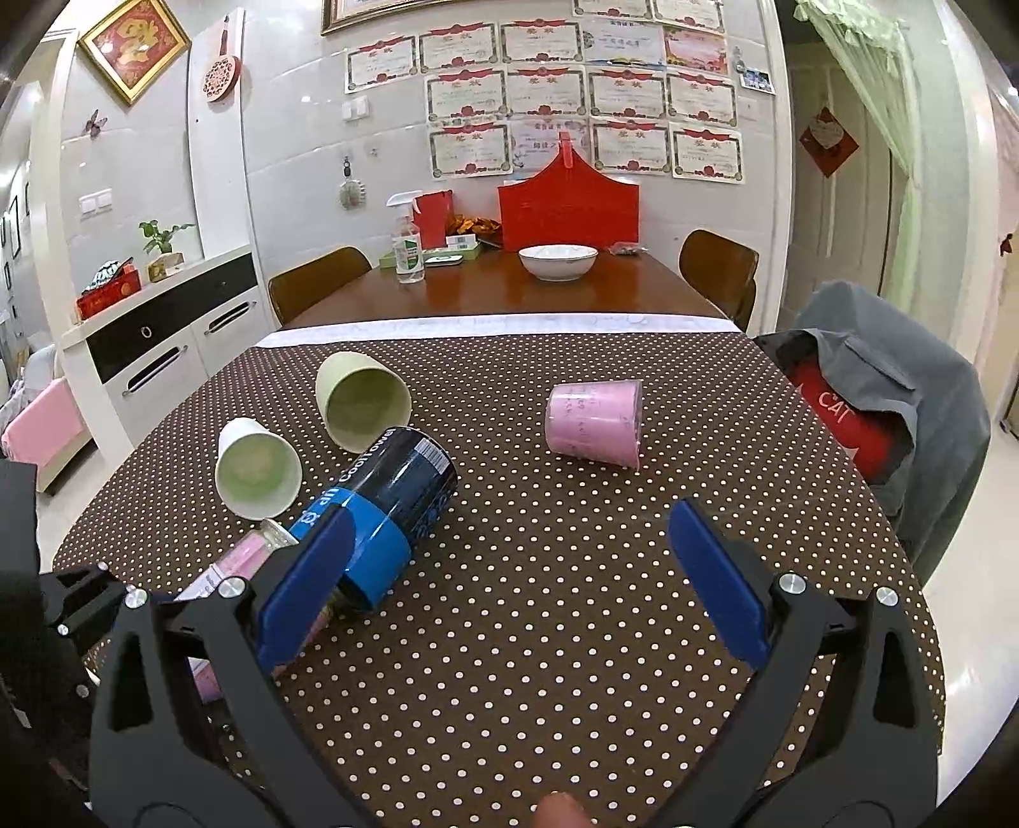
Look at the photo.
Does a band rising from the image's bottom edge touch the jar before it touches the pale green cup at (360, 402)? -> Yes
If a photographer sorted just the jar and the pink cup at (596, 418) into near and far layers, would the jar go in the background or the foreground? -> The foreground
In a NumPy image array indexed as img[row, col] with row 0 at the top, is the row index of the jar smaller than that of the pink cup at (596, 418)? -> No
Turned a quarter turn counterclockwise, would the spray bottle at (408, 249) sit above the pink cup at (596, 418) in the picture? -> No
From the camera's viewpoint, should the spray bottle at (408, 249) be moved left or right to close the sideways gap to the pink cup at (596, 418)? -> Right
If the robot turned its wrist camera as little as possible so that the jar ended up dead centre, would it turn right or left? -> Left
